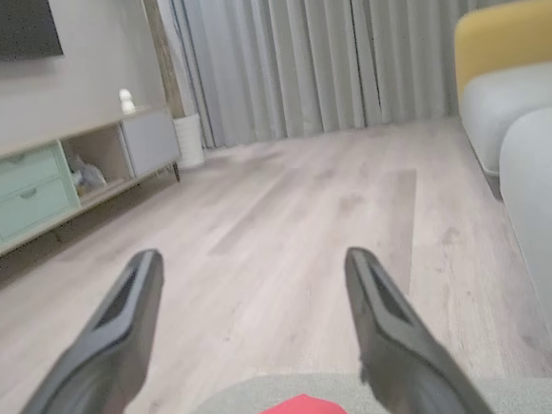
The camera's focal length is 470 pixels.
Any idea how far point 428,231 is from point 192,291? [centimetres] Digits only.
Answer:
79.6
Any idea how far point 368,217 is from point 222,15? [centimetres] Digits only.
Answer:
254.6
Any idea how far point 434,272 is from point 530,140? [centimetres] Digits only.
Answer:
40.9
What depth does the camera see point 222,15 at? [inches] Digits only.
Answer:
144.2
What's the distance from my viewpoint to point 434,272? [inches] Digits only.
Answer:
50.7
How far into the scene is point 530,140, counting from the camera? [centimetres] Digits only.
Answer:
114.4
